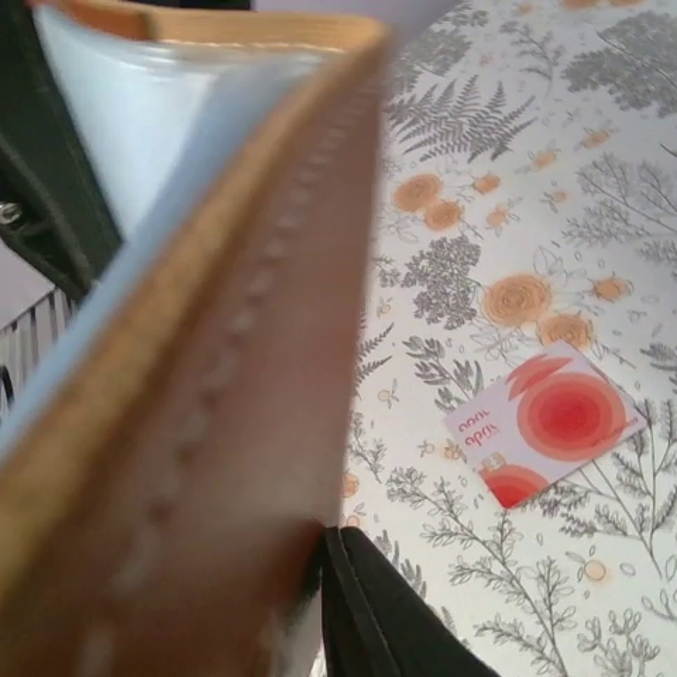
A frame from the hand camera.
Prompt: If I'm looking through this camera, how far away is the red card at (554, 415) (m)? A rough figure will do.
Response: 0.34 m

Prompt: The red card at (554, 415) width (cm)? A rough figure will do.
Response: 9 cm

